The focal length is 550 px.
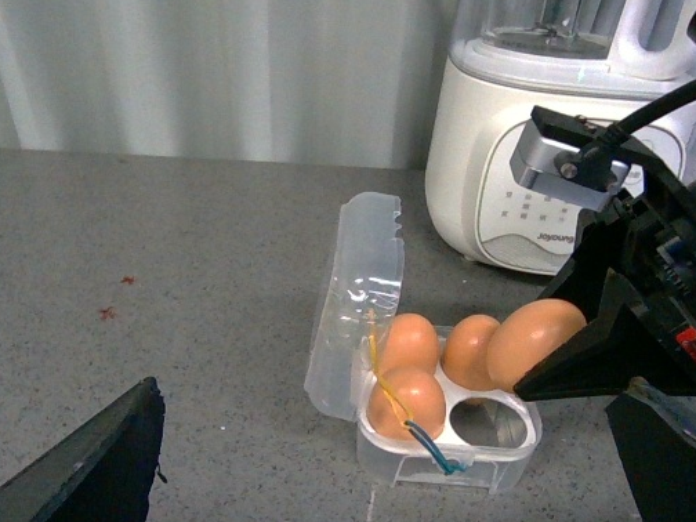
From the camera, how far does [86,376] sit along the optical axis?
35.3 cm

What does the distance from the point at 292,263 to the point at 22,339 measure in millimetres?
220

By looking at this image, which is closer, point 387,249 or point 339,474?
point 387,249

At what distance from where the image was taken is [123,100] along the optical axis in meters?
0.670

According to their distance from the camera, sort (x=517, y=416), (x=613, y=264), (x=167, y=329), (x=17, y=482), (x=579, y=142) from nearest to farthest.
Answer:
(x=17, y=482) < (x=579, y=142) < (x=613, y=264) < (x=517, y=416) < (x=167, y=329)

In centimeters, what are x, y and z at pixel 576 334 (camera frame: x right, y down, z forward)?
(9.9, 3.2, 23.8)

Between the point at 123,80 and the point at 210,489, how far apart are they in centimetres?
54.1

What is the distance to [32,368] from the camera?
35.7 cm

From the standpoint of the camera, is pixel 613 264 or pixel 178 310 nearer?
pixel 613 264

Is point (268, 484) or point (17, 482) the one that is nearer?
point (17, 482)

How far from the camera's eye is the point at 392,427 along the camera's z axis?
10.76 inches

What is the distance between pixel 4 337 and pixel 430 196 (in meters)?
0.363

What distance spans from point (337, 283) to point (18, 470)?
0.691ft

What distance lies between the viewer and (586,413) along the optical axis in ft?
1.152

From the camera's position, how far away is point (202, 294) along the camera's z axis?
1.453ft

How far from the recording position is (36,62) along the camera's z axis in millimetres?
646

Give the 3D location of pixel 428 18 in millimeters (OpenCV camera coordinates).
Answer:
(91, -274, 634)

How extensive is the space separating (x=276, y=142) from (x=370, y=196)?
0.463 metres

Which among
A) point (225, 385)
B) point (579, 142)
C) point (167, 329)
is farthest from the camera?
point (167, 329)

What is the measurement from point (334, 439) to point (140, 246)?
0.949ft

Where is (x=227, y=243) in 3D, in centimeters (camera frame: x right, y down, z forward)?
(-11.5, -1.6, 52.2)

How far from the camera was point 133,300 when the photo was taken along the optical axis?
1.417 feet

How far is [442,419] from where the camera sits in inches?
10.86
